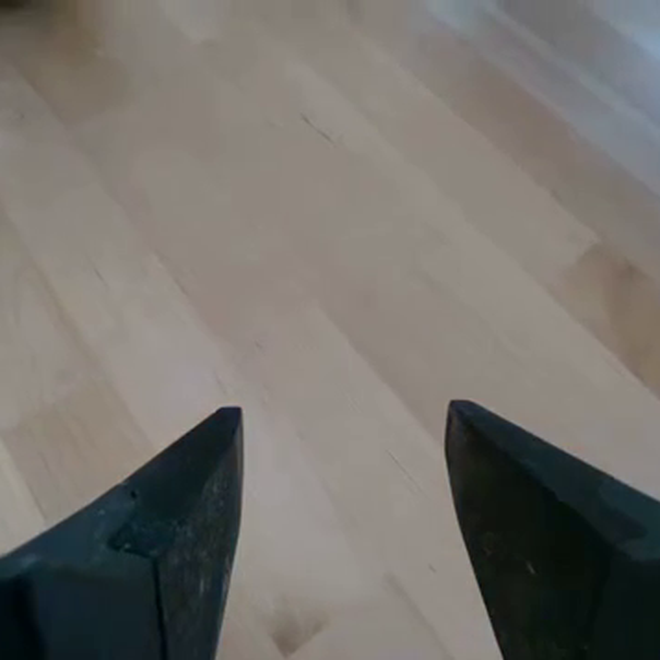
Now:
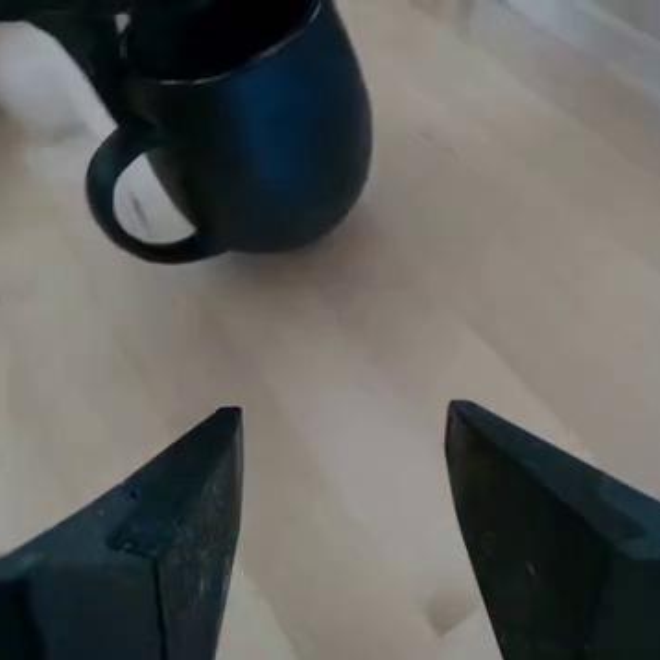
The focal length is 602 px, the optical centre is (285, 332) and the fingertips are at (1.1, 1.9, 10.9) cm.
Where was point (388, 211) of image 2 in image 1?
[250, 188]
